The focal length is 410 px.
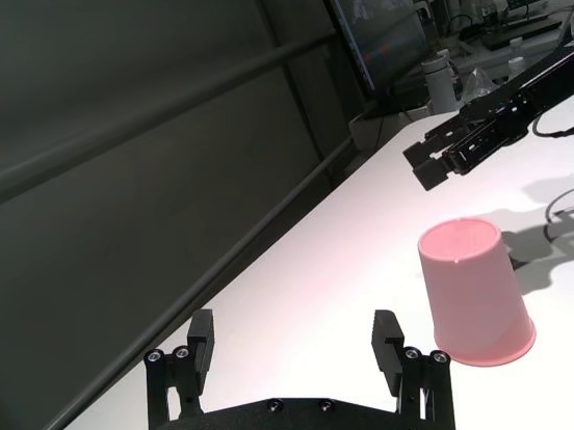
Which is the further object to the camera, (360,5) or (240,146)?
(240,146)

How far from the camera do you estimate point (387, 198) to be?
1.894 ft

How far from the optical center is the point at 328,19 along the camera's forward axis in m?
1.709

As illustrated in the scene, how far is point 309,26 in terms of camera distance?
5.202 ft

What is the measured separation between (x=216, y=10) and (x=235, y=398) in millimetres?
1170

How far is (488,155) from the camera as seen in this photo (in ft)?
0.927

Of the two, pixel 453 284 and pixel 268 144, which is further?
pixel 268 144

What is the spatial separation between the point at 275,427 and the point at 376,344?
70mm

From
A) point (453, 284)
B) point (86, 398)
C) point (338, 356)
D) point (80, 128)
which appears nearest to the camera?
point (453, 284)

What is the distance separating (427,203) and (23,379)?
758 mm

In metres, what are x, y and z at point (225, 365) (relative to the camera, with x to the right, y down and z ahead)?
(-0.058, 0.141, 0.380)

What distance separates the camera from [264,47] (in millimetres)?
1366

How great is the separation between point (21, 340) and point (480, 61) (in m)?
1.526

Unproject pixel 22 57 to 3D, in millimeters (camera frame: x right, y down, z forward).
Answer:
(-528, -314, 783)

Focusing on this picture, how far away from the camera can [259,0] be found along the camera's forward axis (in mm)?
1365

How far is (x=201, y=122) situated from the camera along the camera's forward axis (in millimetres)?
1124

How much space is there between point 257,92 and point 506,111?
3.655 feet

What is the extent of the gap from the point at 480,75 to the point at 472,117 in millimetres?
949

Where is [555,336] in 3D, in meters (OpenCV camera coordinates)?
(0.179, 0.081, 0.276)

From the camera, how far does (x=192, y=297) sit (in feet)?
2.710

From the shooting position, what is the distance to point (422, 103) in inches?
47.50

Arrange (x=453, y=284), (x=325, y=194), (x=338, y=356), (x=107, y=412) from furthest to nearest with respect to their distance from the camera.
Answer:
1. (x=325, y=194)
2. (x=107, y=412)
3. (x=338, y=356)
4. (x=453, y=284)

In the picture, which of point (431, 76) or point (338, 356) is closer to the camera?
point (338, 356)
